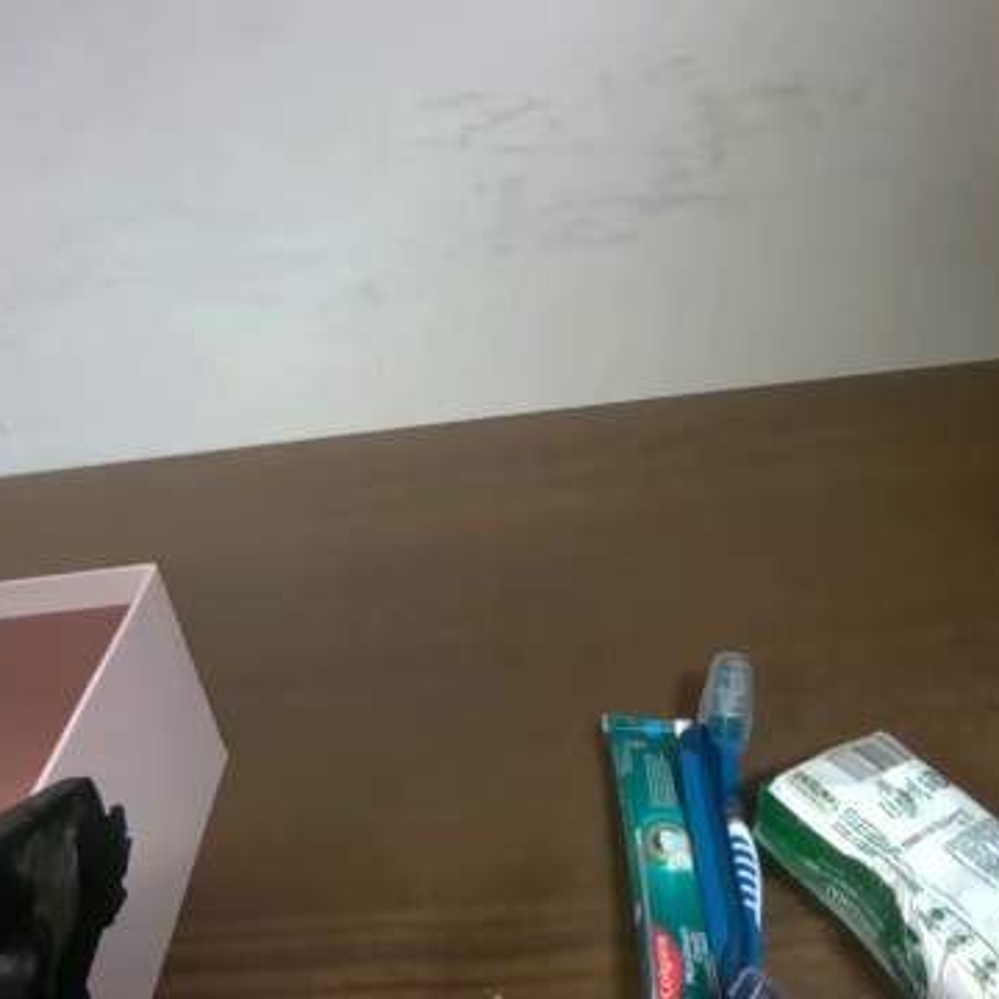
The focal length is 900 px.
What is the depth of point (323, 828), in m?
0.321
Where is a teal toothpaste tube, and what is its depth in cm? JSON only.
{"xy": [645, 736], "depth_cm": 32.8}
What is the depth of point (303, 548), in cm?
50.1
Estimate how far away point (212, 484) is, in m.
0.582
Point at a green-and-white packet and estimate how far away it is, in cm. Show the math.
Position in the image: (922, 872)
Endpoints: (862, 940), (989, 815)
Apparent span = sqrt((989 - 862)^2 + (940 - 815)^2) = 178 px
Physical span: about 5.2 cm
Depth = focal length * physical span / apparent span = 900 * 5.2 / 178 = 26.3 cm
